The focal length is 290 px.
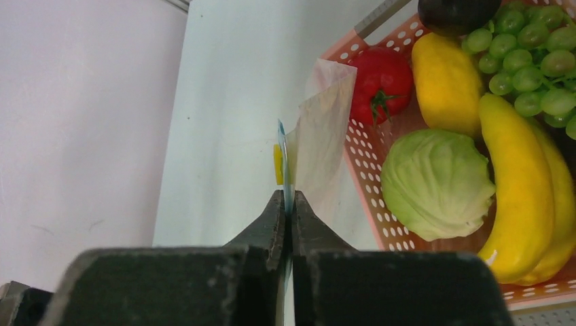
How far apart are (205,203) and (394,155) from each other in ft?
1.430

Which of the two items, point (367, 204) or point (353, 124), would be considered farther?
point (353, 124)

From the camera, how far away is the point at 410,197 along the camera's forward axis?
0.243m

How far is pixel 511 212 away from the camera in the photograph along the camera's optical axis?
210mm

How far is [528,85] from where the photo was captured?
0.218 meters

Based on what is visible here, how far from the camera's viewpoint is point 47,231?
23.81 inches

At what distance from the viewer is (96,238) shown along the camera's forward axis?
2.207ft

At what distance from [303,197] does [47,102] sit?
710 mm

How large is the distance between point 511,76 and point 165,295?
0.946ft

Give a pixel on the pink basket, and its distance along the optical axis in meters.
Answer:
[359,159], 0.307 meters

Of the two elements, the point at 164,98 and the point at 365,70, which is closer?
the point at 365,70

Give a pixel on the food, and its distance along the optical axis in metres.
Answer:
[435, 183], 0.228 metres

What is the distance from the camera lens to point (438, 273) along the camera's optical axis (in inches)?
1.32

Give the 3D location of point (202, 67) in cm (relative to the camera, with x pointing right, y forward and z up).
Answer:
(-20.7, 68.9, 22.9)

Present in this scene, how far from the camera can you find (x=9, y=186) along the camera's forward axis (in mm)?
563

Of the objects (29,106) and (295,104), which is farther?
(29,106)

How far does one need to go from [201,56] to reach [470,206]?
0.662 m

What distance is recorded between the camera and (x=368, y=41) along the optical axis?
0.328 metres

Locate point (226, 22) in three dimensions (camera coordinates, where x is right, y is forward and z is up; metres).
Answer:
(-0.143, 0.650, 0.317)
